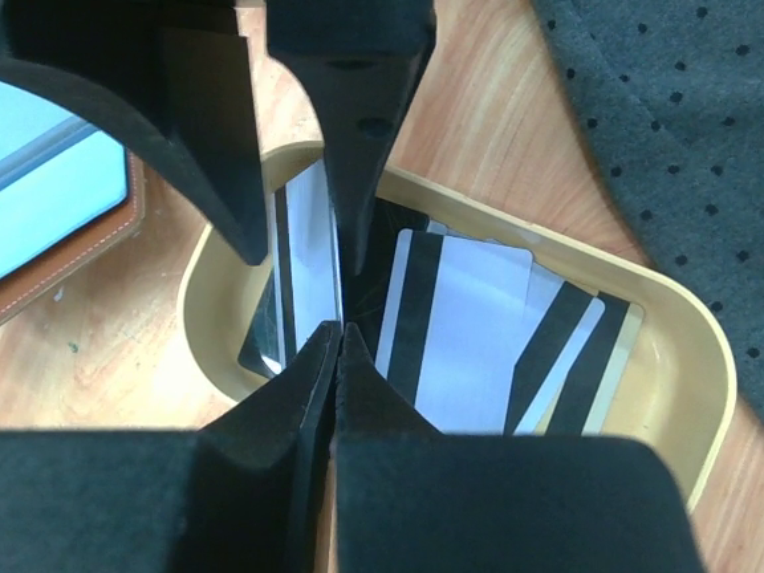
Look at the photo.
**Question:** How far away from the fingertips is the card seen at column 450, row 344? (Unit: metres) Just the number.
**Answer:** 0.090

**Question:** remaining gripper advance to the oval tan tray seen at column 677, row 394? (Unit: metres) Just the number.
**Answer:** 0.020

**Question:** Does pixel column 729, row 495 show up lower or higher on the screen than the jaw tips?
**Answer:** lower

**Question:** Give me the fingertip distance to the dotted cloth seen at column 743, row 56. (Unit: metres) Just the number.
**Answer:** 0.196

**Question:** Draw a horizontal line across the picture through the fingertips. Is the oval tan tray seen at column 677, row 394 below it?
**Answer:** yes

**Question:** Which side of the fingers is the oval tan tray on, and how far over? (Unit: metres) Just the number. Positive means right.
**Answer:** 0.126

